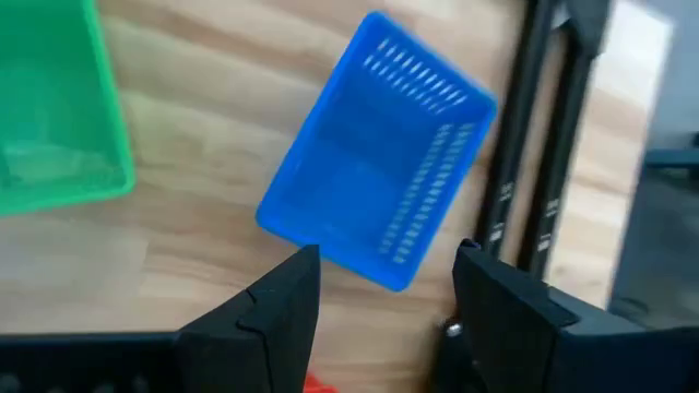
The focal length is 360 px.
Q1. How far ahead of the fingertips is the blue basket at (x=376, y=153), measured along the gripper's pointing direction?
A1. About 192 millimeters, forward only.

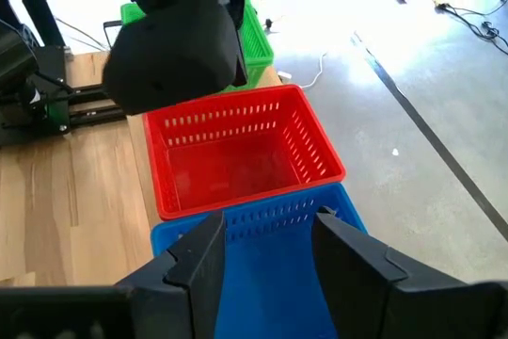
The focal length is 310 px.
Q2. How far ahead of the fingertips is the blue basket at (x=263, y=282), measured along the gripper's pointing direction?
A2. About 119 millimeters, forward only.

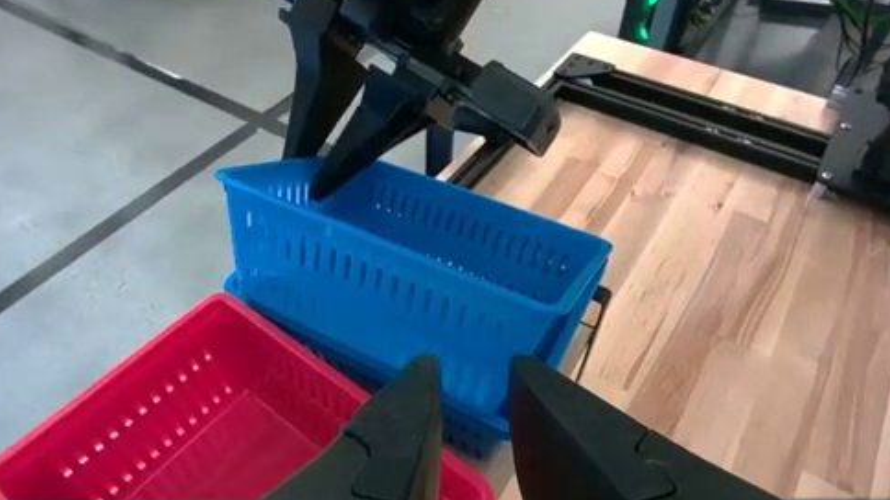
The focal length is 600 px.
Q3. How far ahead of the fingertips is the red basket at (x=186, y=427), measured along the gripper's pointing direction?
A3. About 143 millimeters, forward only.

